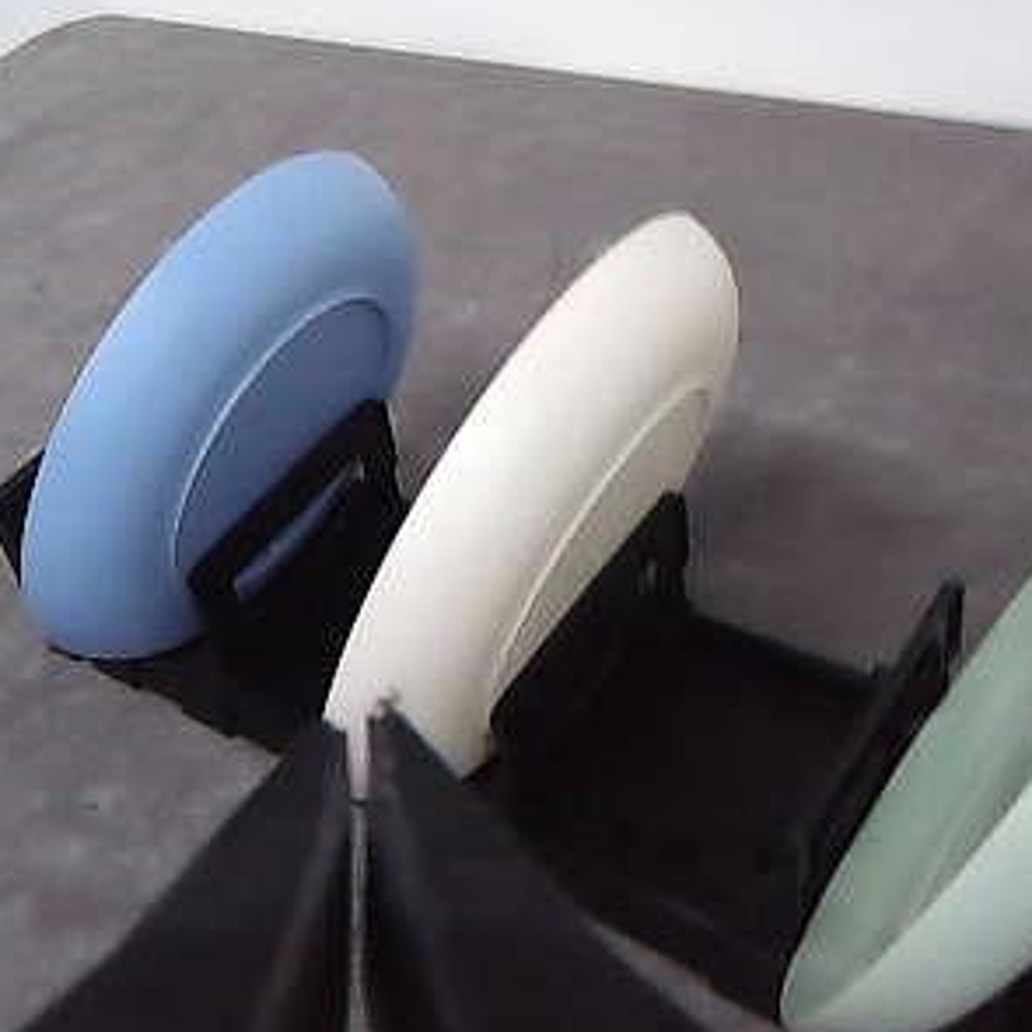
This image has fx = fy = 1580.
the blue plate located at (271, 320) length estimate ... 18 centimetres
